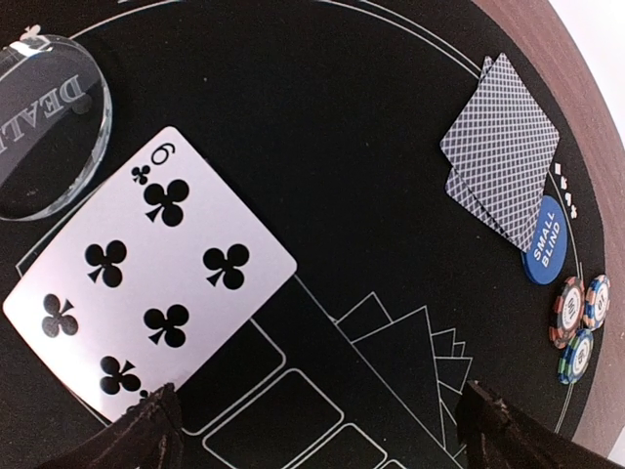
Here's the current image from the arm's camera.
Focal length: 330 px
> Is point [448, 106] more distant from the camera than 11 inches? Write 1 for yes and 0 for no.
0
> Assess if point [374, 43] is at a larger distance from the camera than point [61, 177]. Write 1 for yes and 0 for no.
1
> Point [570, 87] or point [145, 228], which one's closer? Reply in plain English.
Point [145, 228] is the nearer one.
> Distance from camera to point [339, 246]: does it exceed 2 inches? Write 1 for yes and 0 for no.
1
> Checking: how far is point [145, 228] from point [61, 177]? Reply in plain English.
I'd say 1.3 inches.
